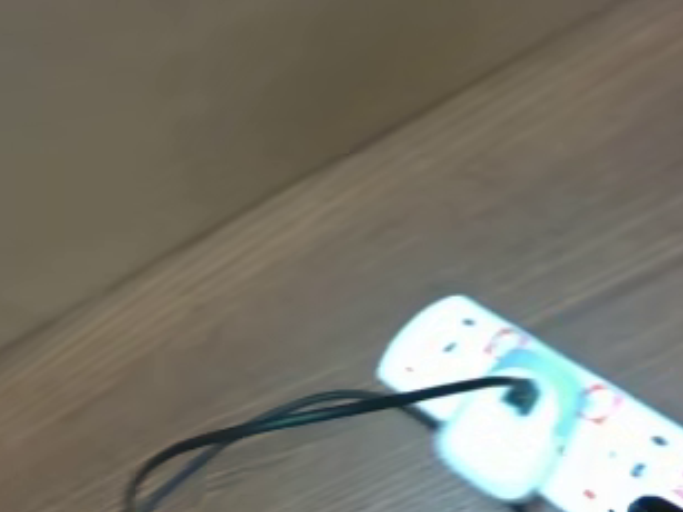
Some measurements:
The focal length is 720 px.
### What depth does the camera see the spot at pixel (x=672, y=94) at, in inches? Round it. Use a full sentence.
From where the picture was taken, the spot at pixel (x=672, y=94) is about 18 in away.

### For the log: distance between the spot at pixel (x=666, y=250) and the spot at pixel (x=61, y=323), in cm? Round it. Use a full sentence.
Measured in 3D, the distance from the spot at pixel (x=666, y=250) to the spot at pixel (x=61, y=323) is 41 cm.

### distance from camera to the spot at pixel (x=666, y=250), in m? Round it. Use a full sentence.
In this image, the depth of the spot at pixel (x=666, y=250) is roughly 0.41 m.

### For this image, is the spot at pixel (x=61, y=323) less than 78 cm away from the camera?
Yes.

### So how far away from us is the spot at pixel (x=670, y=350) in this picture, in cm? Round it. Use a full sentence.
Seen from the camera, the spot at pixel (x=670, y=350) lies at a depth of 39 cm.

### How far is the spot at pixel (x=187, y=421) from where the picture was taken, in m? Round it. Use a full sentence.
In this image, the depth of the spot at pixel (x=187, y=421) is roughly 0.46 m.

